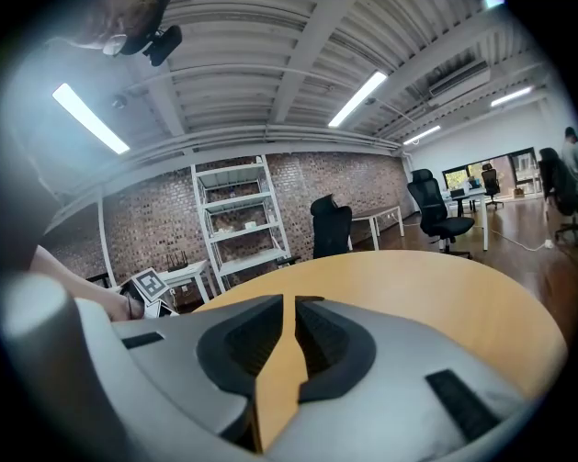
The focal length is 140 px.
Looking at pixel 250,187 and pixel 289,104, the camera sits closer to pixel 289,104.
Pixel 256,259 has a depth from the camera of 1.85 metres.
Along the camera's viewing axis, pixel 169,230 is 1.92 metres out.
